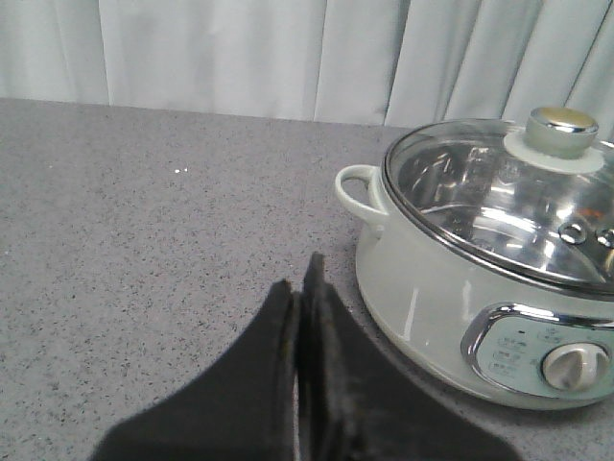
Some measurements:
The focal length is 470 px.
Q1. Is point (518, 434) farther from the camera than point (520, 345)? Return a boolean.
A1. True

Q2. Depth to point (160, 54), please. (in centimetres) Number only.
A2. 68.4

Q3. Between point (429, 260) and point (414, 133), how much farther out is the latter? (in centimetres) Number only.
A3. 10.9

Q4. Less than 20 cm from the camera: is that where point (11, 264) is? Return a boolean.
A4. False

